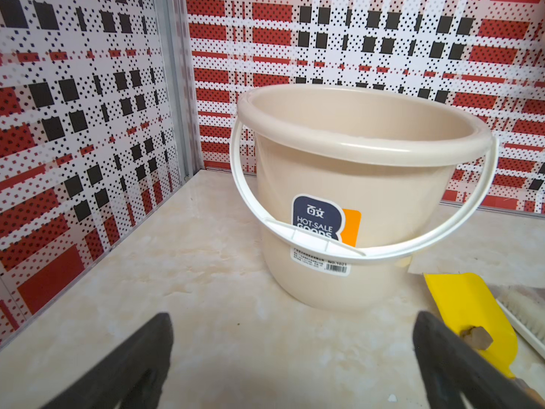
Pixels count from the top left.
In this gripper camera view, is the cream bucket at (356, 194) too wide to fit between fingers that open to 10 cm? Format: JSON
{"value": true}
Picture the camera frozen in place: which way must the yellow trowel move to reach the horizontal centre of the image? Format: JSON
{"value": "left"}
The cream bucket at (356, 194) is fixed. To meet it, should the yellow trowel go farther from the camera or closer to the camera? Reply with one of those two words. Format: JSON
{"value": "closer"}
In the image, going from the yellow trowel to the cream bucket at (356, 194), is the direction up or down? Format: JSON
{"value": "up"}
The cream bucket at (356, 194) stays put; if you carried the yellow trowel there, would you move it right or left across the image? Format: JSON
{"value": "left"}
